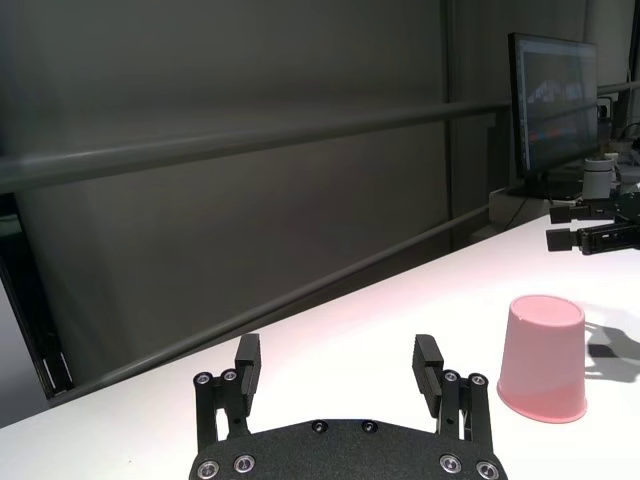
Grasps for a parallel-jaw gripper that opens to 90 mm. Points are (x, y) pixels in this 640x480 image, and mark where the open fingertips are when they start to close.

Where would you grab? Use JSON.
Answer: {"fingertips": [[491, 335], [602, 353]]}

